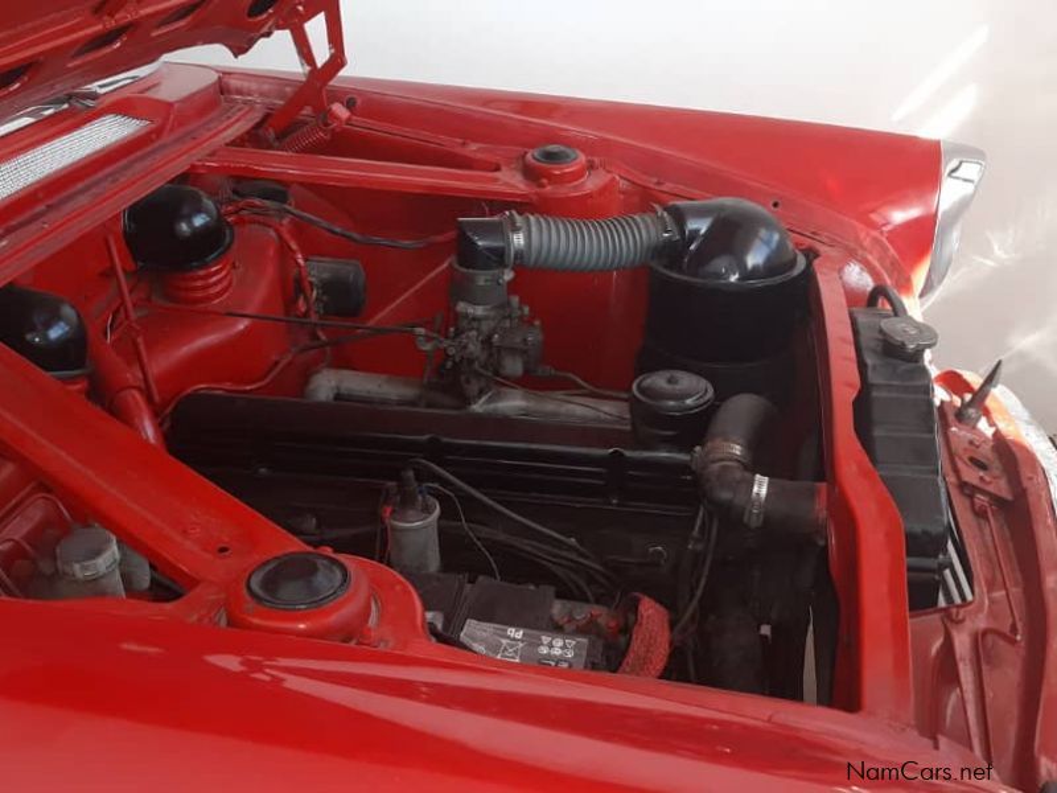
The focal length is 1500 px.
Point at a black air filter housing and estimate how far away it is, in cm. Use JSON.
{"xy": [723, 294], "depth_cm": 191.1}
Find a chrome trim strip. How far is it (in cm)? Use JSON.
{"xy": [951, 205], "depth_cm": 222.8}
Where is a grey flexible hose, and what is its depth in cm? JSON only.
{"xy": [587, 242], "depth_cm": 193.5}
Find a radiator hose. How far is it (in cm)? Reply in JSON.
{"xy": [748, 484], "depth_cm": 162.4}
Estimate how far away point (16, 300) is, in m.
1.701
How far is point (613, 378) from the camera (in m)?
2.212
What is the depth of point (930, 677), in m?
1.532
